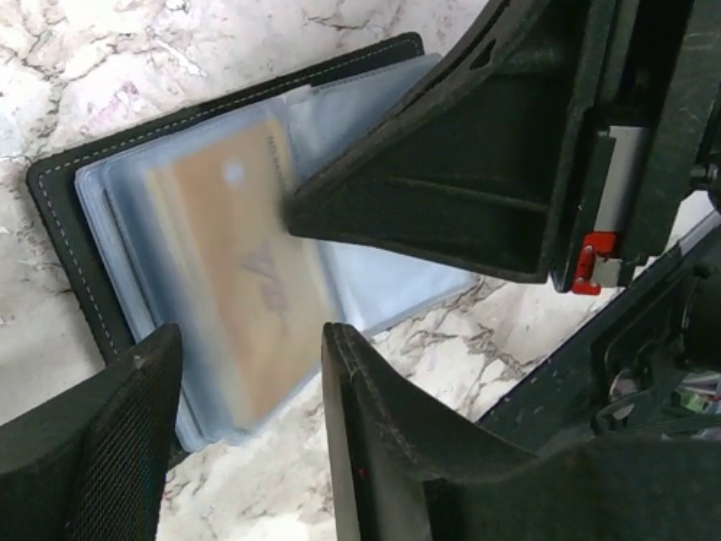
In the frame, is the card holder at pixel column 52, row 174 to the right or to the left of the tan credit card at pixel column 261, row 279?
left
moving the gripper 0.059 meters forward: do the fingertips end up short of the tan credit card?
no
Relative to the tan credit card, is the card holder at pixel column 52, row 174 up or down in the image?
up
